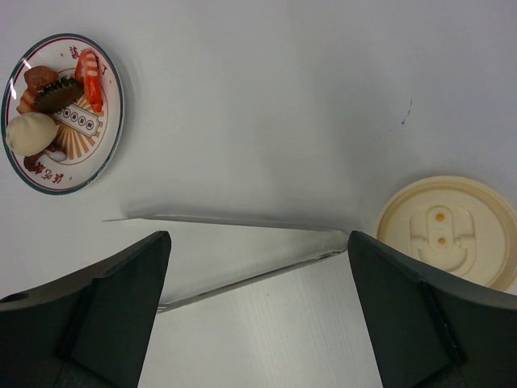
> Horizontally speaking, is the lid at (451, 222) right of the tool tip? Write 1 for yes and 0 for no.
1
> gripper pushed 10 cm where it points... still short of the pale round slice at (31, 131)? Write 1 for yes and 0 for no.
1
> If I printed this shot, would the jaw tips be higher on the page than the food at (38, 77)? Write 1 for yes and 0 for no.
0
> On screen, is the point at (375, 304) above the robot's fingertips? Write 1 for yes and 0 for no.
0
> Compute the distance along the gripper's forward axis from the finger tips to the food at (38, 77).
28.5 cm
